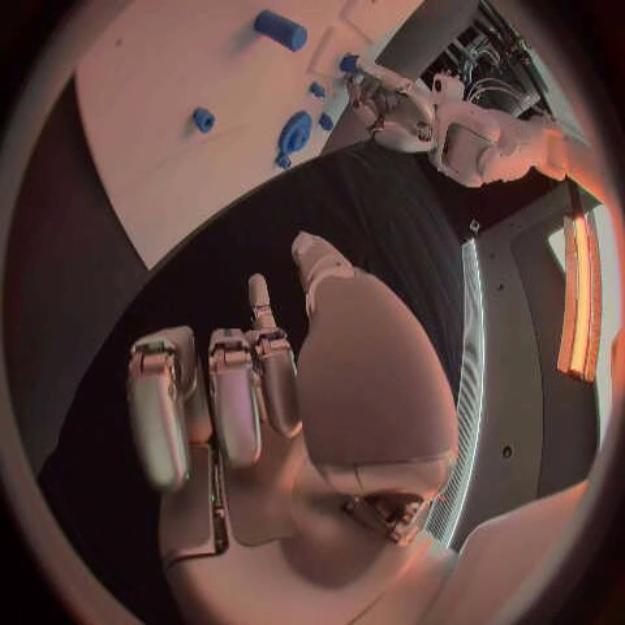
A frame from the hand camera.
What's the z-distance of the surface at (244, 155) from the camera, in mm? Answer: 182 mm
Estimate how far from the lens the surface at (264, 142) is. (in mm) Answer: 193 mm
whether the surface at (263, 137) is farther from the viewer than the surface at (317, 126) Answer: nope
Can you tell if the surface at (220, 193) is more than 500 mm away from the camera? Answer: nope
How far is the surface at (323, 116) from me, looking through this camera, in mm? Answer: 234 mm
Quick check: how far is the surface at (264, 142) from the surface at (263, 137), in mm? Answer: 11 mm
